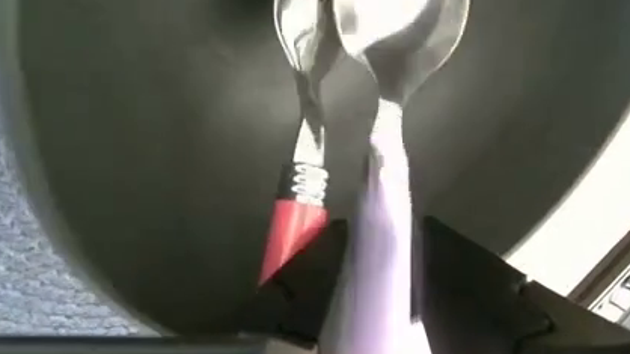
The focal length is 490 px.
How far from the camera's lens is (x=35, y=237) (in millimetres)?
139

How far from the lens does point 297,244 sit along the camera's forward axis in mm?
95

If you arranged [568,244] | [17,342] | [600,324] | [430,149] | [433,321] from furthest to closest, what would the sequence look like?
[568,244] → [430,149] → [433,321] → [600,324] → [17,342]

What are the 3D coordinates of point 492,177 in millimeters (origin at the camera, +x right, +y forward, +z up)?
(53, 145, 0)

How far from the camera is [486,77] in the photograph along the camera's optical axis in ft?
0.479

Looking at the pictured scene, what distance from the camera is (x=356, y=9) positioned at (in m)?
0.102

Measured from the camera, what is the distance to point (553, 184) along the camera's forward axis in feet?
0.455

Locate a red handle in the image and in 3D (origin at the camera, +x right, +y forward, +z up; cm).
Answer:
(294, 228), at (-0.4, 9.6, -1.0)

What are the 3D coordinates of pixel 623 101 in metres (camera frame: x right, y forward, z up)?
(0.084, 0.128, 0.020)

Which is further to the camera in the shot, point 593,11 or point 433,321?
point 593,11

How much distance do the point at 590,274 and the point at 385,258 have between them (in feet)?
1.366

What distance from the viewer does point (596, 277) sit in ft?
1.413

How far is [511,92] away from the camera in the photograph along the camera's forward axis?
144mm

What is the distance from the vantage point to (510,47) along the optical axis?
14.1 cm

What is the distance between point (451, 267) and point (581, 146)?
3.16 inches

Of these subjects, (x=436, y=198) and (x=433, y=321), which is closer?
(x=433, y=321)

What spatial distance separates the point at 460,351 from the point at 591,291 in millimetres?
423

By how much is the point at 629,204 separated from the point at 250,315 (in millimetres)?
433
